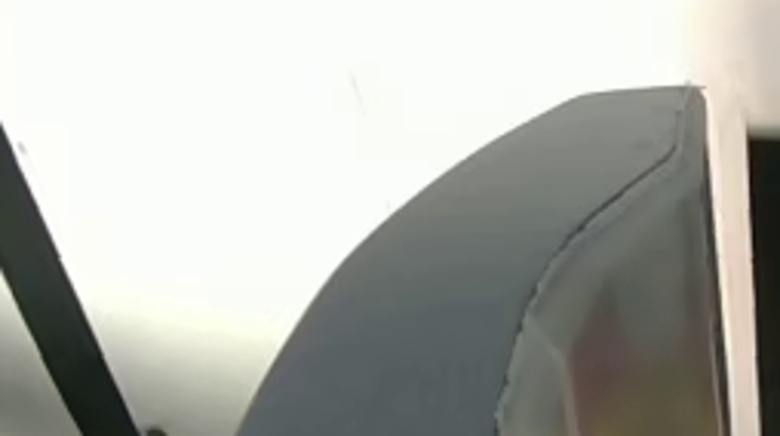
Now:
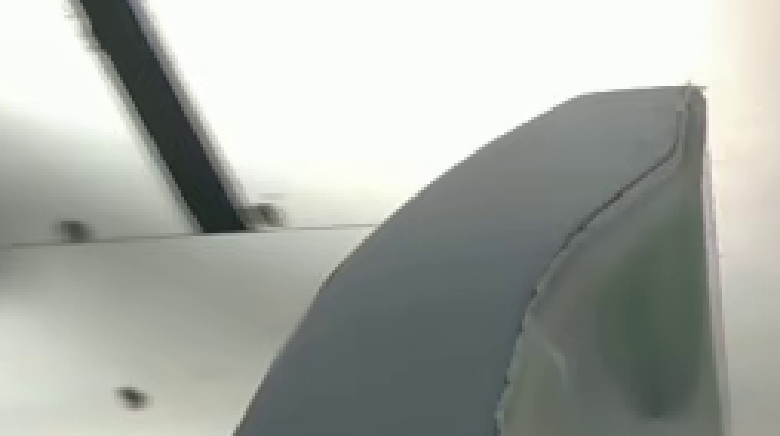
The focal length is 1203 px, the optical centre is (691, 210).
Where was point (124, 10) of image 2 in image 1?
[29, 241]
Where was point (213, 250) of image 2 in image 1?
out of view
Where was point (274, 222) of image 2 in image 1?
out of view
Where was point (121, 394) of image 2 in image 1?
out of view
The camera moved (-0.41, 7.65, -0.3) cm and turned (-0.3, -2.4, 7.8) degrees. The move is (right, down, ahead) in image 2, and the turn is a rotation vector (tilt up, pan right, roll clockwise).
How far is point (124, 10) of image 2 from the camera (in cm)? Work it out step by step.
In image 1: (29, 241)
Lens distortion: small
Corrected for the turn = (29, 241) rotated by (0.3, 2.4, -7.8) degrees = (103, 318)
Parallax in y = 318 − 10 = 308 px
Pixels from centre = 318 − 210 = 108 px
Depth = (focal length × move down − pixels from centre × move ahead) / parallax = (1203 × 7.65 − 108 × (-0.3)) / 308 = (9202.95 − (-32.4)) / 308 = 9235.35 / 308 = 30.0 cm
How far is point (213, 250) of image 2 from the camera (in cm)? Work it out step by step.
In image 1: out of view, so can't triangulate
Depth ≈ 34.0 cm
